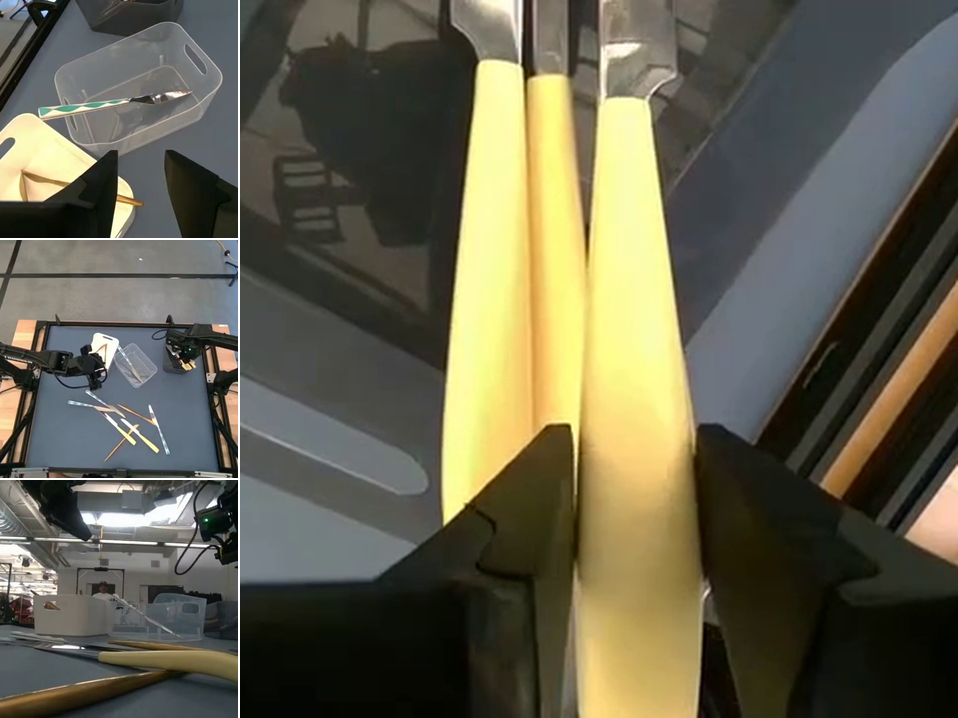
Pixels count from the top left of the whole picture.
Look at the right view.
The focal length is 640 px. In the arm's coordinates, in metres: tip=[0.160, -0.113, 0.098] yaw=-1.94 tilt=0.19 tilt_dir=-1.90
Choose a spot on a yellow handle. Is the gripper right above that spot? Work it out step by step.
Yellow handle: pixel (635, 449)
Spot straight below the gripper: (629, 470)
Offset right in the picture ≈ -0.001 m
Offset up in the picture ≈ 0.008 m
Picture right, in the arm's axes = (cos(yaw), sin(yaw)) = (cos(-1.94), sin(-1.94)) = (-0.361, -0.933)
Picture up, in the arm's axes = (-sin(yaw), cos(yaw)) = (0.933, -0.361)
Move = offset right * picture right + offset up * picture up = -0.001 * (-0.361, -0.933) + 0.008 * (0.933, -0.361) = (0.008, -0.002) m
Target = tip + move = (0.160, -0.113) + (0.008, -0.002) = (0.168, -0.115) m
Length of the move = sqrt(0.008^2 + (-0.002)^2) = 0.008 m
Lined up (within 0.02 m)? 0.008 < 0.02, so yes
